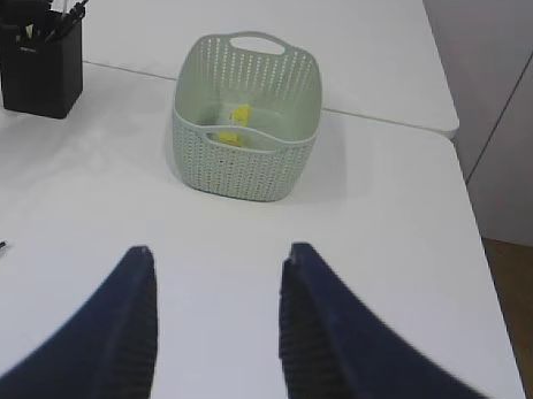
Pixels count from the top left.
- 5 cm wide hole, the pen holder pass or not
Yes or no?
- no
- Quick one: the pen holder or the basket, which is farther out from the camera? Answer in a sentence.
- Of the basket and the pen holder, the more remote from the camera is the pen holder.
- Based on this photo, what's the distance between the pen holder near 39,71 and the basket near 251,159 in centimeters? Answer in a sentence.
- As the crow flies, the pen holder near 39,71 to the basket near 251,159 is 26.7 cm.
